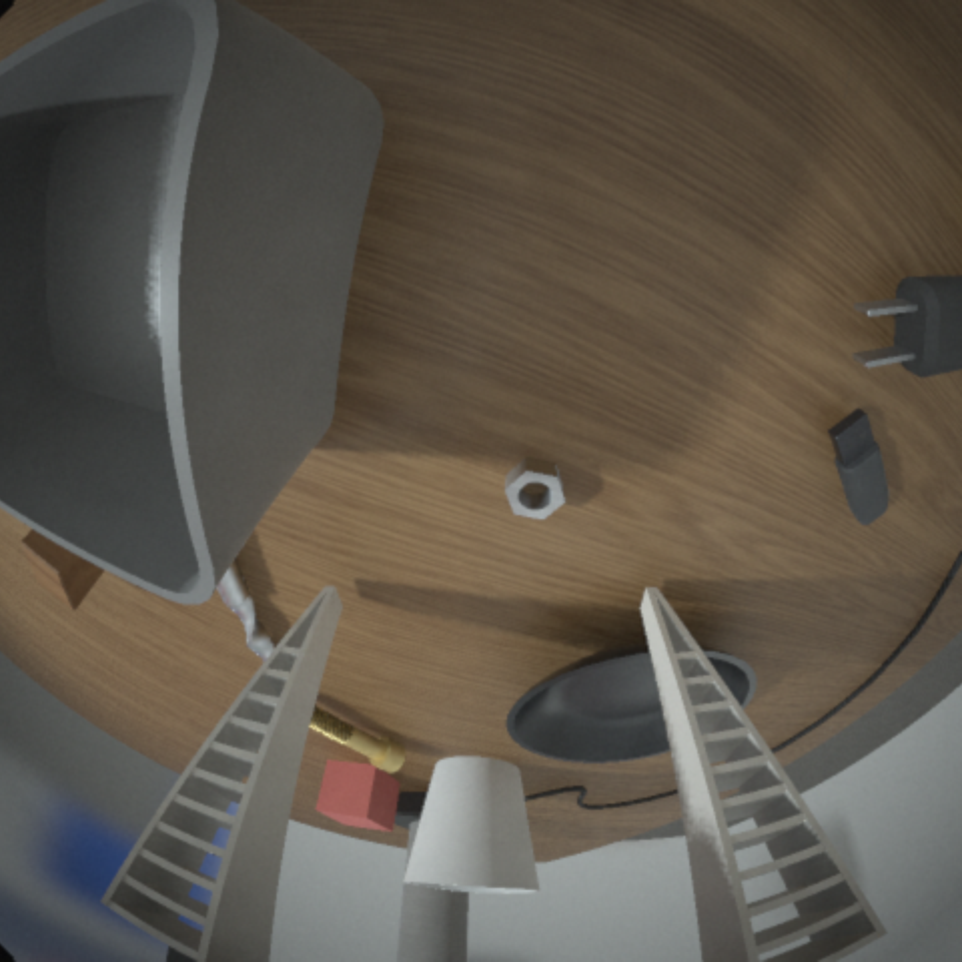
side shift to align with the cup at [473, 830] ... left: 16 millimeters
the plug at [942, 323] lateral side vs the fingertips ... right
camera range to the bolt at [379, 750] ... 188 millimeters
